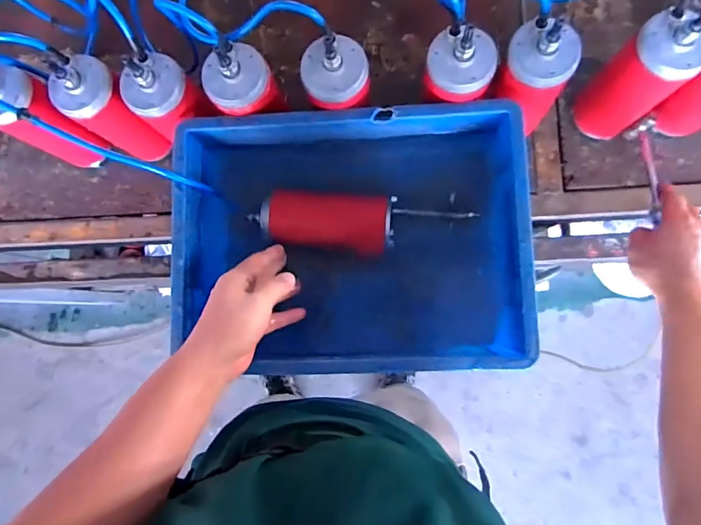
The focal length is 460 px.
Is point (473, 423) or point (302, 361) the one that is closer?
point (302, 361)

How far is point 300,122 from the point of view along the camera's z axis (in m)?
0.518

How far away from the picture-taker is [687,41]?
18.33 inches

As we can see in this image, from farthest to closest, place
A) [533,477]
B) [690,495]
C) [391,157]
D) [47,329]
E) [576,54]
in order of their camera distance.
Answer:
[47,329], [533,477], [391,157], [576,54], [690,495]

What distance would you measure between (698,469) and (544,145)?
0.435 metres

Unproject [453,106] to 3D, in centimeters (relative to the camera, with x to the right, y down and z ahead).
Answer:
(11.8, -17.9, 52.1)

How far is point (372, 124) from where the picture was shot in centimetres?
52.0

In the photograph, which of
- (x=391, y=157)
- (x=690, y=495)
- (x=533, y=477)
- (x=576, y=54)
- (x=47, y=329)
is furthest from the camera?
(x=47, y=329)

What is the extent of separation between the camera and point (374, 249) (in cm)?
60.7

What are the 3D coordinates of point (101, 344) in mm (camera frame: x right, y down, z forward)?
(-796, 263, 1461)

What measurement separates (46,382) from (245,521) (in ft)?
5.254

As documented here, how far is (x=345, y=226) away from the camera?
1.958 ft

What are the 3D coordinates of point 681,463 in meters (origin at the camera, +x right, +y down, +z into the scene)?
(0.269, 0.163, 0.370)

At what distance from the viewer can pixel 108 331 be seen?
1.464 meters

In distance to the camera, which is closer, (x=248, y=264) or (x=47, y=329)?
(x=248, y=264)

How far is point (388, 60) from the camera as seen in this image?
2.225ft

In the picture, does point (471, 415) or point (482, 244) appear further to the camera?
point (471, 415)

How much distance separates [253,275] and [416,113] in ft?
0.853

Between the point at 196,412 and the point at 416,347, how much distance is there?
1.012 feet

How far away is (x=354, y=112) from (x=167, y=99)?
0.216 m

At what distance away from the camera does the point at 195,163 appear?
1.837ft

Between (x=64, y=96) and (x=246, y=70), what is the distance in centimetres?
21.5

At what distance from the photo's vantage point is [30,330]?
1528mm
